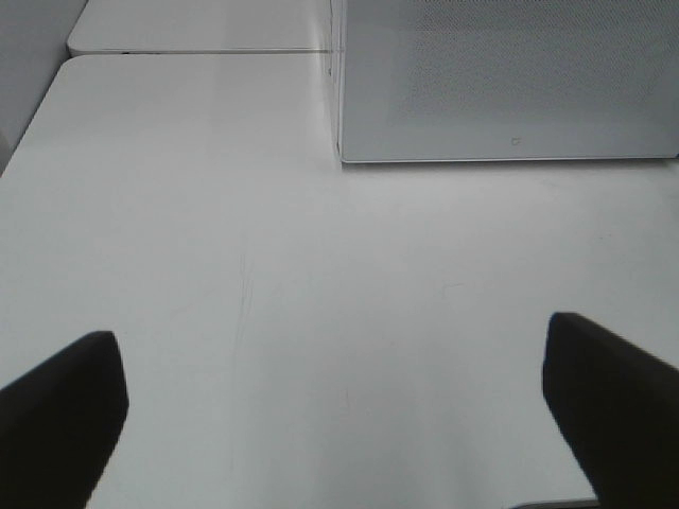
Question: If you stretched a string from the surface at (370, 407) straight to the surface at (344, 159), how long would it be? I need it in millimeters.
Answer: 253 mm

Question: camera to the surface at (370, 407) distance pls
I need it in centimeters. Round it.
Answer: 38 cm

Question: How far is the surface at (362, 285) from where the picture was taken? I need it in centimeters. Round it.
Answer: 45 cm

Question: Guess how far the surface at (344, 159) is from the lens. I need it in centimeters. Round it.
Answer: 53 cm

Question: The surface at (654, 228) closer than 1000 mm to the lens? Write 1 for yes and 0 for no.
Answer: 1

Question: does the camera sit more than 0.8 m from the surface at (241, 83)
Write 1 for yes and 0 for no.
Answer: 0

